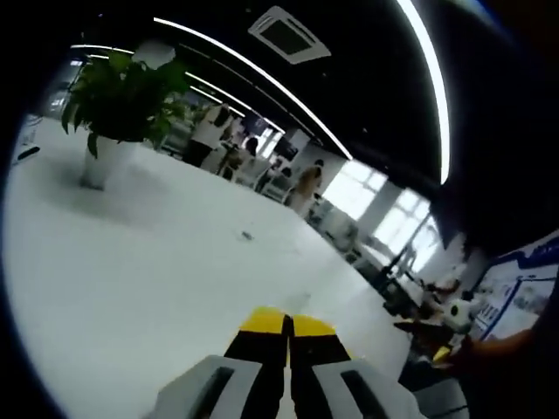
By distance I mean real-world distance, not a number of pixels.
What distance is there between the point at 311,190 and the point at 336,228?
165.3 centimetres

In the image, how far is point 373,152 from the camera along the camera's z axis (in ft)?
13.693

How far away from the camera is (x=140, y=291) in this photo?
18.6 centimetres

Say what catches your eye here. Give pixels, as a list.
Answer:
- potted plant (122, 96)
- bare table (131, 279)

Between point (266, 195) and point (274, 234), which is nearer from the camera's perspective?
point (274, 234)

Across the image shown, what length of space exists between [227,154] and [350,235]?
3.467 metres

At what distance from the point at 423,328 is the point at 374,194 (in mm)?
4800

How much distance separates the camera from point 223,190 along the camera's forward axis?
2.613 ft

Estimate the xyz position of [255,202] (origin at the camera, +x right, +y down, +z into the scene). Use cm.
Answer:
(-17.3, -12.2, 94.9)

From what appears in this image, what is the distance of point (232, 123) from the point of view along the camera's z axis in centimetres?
228.1

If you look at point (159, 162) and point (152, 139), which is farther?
point (159, 162)

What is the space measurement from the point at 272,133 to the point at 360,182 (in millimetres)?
3365

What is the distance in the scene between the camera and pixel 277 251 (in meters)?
0.595

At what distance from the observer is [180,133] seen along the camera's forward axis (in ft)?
7.444

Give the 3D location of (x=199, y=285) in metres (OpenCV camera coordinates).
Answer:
(-0.153, 0.101, 0.281)

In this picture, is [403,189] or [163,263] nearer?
[163,263]

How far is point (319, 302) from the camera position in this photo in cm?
46.7

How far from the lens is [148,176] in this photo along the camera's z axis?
44.9 centimetres
